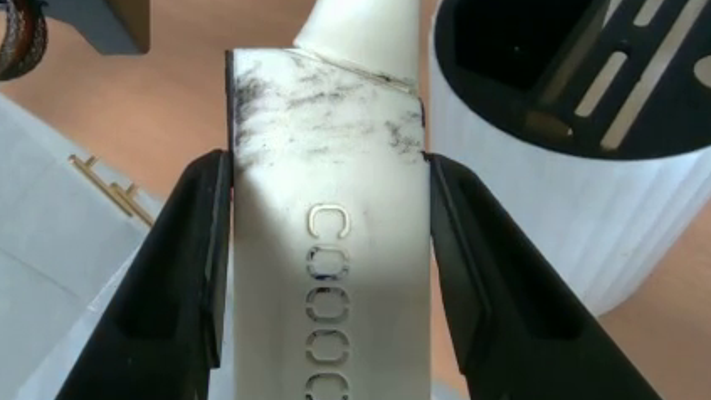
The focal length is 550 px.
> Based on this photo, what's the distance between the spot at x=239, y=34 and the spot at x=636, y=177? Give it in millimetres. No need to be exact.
495 millimetres
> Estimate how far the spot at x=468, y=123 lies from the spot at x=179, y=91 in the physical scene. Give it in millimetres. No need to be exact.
429 millimetres
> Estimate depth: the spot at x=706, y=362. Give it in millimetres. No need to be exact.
380 millimetres
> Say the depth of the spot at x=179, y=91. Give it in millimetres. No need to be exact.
587 millimetres
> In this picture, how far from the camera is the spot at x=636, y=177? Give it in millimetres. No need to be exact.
226 millimetres
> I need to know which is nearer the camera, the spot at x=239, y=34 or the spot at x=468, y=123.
The spot at x=468, y=123
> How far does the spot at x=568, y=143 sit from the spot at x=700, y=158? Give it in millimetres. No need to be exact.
45 millimetres
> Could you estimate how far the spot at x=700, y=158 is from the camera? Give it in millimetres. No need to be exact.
223 millimetres
